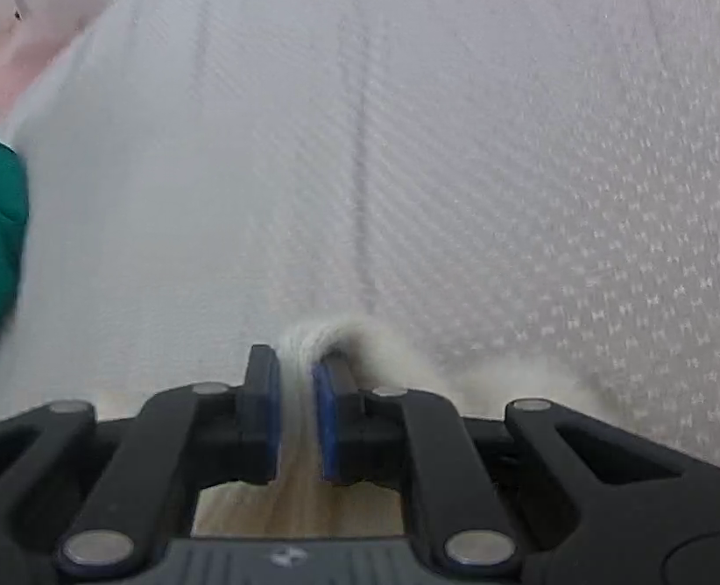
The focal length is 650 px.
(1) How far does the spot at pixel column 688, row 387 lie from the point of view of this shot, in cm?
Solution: approx. 13.3 centimeters
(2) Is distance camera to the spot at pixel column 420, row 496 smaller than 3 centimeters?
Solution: no
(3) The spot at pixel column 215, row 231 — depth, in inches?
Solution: approx. 11.5 inches
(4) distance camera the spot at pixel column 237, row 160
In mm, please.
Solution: approx. 306 millimeters
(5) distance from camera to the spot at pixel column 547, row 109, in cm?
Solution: approx. 19.1 centimeters
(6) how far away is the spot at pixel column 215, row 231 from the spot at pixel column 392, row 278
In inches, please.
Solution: approx. 4.6 inches
